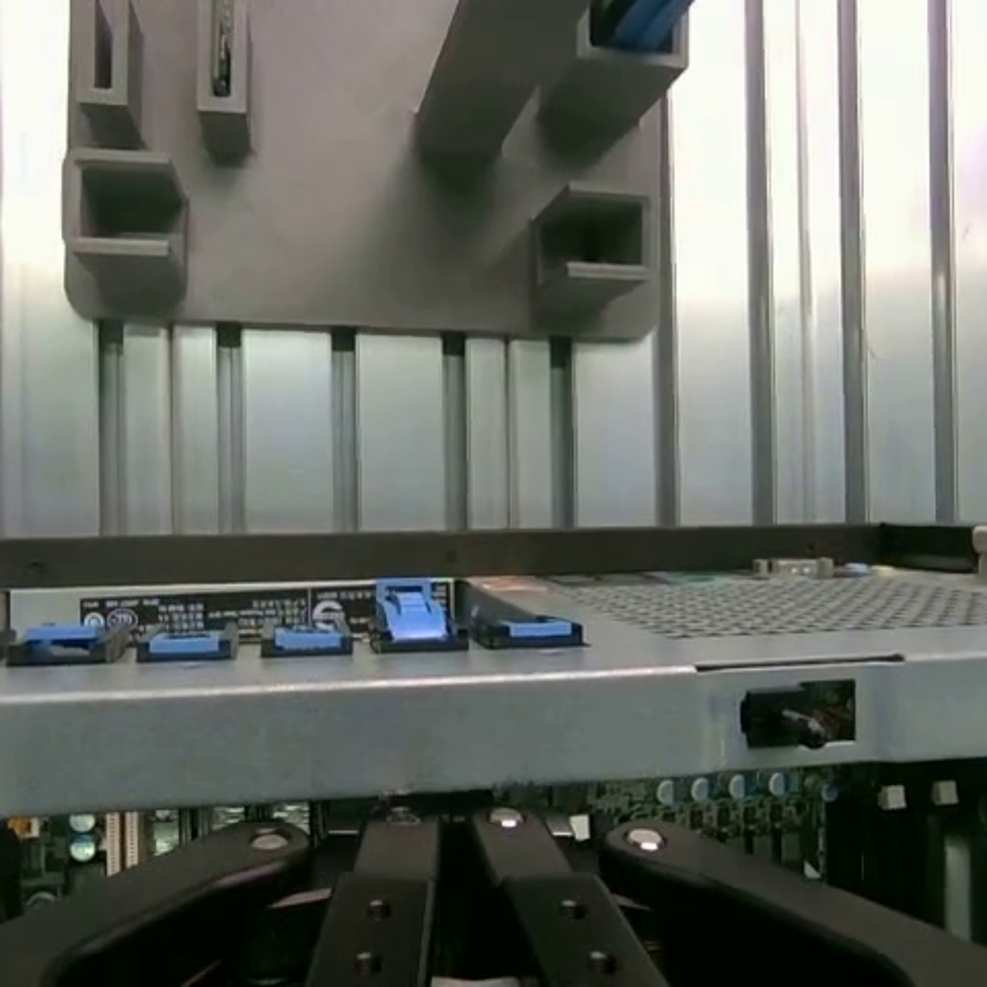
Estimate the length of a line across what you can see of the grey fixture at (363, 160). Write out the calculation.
True span: about 20.8 cm
Edges: (68, 146), (659, 174)
Span in pixels = sqrt((659 - 68)^2 + (174 - 146)^2) = 592 px
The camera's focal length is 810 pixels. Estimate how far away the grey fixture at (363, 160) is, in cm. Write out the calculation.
Distance = focal length * true span / span in pixels = 810 * 20.8 / 592 = 28.5 cm
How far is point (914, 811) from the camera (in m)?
0.286
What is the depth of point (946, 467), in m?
0.319
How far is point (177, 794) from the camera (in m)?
0.112
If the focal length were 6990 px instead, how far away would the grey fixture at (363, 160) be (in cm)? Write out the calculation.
Distance = focal length * true span / span in pixels = 6990 * 20.8 / 592 = 245.6 cm
